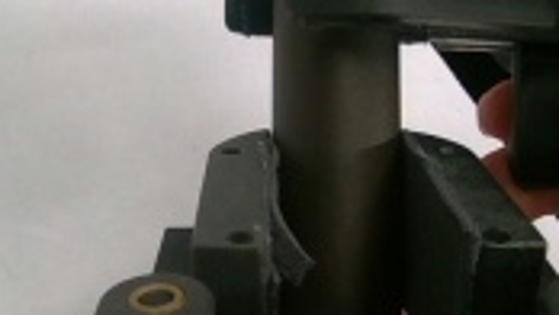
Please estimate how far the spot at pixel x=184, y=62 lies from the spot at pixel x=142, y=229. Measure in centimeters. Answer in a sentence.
In the real scene, the spot at pixel x=184, y=62 and the spot at pixel x=142, y=229 are separated by 7.9 centimeters, point to point.
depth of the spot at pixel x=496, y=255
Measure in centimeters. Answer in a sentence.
The camera sees the spot at pixel x=496, y=255 at a depth of 7.3 centimeters.
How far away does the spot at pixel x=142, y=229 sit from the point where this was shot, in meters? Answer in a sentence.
In this image, the depth of the spot at pixel x=142, y=229 is roughly 0.191 meters.
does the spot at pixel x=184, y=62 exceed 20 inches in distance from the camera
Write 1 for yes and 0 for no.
0
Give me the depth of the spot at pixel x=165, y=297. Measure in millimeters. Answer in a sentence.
In camera coordinates, the spot at pixel x=165, y=297 has a depth of 71 millimeters.
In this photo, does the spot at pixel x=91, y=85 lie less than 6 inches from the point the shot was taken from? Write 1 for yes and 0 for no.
0
